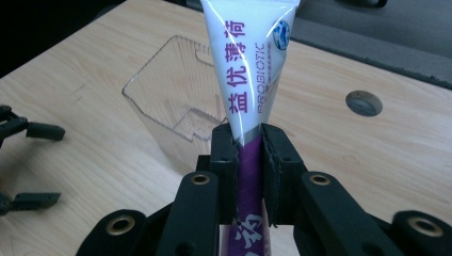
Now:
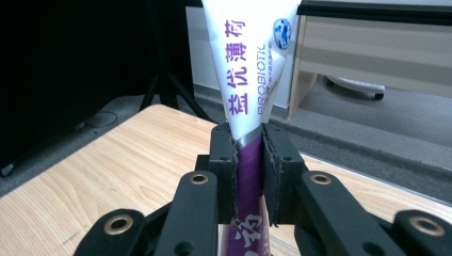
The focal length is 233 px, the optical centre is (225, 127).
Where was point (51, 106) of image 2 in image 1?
[40, 13]
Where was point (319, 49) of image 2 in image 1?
out of view
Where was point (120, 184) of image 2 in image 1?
[113, 55]
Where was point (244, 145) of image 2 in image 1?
moved
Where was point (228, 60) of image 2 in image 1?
moved
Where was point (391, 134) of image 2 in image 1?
[383, 43]
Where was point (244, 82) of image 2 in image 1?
moved
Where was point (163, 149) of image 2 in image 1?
[146, 30]
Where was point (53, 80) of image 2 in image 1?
out of view
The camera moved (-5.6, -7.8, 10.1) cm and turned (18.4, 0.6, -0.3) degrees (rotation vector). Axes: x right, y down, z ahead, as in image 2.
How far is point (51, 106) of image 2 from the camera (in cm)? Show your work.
In image 1: (40, 13)
Lens distortion: small
Without the rotation = (40, 13) rotated by (-18.4, -0.6, 0.3) degrees = (54, 94)
Parallax in y = 94 - 106 = -12 px
Pixels from centre = 94 - 127 = -33 px
Depth = (focal length · move down - pixels from centre · move ahead) / parallax = (233 · (-7.8) - (-33) · 10.1) / (-12) = (-1817.4 - (-333.3)) / (-12) = -1484.1 / (-12) = 123.7 cm
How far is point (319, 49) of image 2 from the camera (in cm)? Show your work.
In image 1: out of view, so can't triangulate
Depth ≈ 119.1 cm
